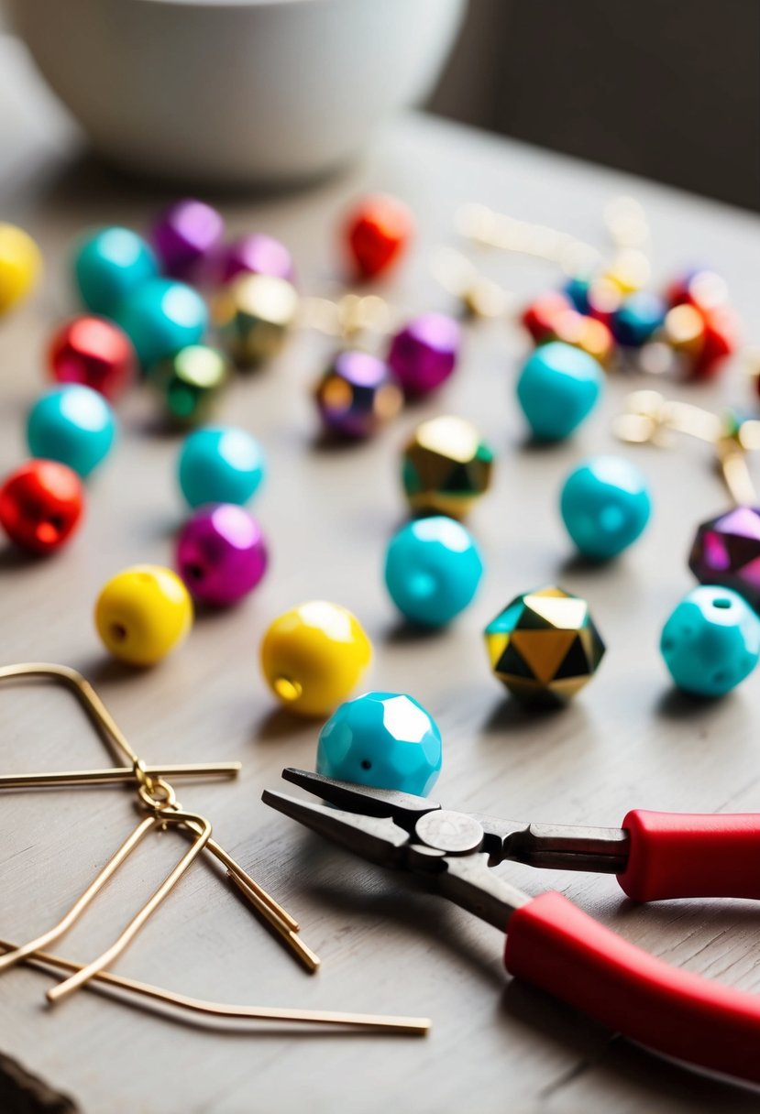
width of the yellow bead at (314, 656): 1 cm.
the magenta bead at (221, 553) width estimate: 1 cm.
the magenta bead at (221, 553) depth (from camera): 22 cm.
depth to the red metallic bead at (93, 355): 26 cm.
